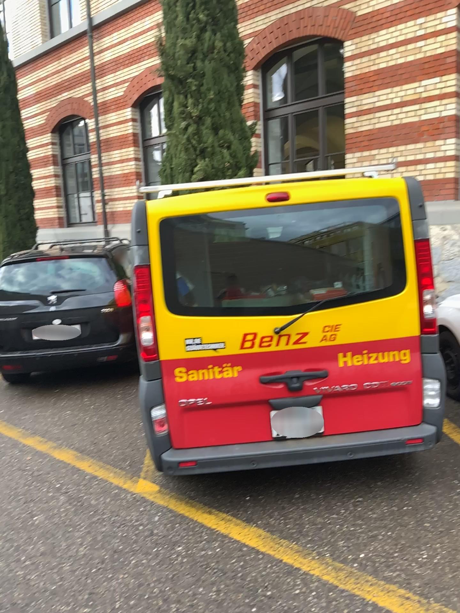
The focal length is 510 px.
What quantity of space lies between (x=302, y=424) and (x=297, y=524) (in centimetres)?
54

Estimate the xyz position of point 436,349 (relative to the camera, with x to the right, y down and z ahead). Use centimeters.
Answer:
(122, 29, 301)

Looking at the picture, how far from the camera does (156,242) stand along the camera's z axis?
9.50 ft

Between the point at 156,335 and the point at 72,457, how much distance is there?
160 cm

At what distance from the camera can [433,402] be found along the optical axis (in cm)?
307

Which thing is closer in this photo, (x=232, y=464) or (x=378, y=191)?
(x=378, y=191)

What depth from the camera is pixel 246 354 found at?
2.91 meters

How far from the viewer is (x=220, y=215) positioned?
9.61ft

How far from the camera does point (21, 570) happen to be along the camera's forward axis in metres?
2.60

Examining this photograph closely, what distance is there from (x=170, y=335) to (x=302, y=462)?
1.15m

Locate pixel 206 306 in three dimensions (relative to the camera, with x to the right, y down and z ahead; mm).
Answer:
(-130, 38, 2893)

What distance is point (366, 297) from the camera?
288 centimetres

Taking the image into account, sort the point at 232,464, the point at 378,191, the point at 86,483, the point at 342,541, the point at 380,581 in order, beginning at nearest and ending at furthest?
1. the point at 380,581
2. the point at 342,541
3. the point at 378,191
4. the point at 232,464
5. the point at 86,483

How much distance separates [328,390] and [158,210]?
1.41 metres

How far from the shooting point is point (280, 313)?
2.89m

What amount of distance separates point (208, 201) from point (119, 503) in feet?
6.32

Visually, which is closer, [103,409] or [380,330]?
[380,330]

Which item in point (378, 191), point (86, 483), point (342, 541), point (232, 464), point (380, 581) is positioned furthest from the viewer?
point (86, 483)

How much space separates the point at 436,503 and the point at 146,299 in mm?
2025

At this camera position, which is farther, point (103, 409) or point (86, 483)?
point (103, 409)

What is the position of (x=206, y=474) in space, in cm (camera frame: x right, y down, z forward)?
(-15, 116, 340)

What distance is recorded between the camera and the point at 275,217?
288cm

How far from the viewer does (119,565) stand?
2564mm
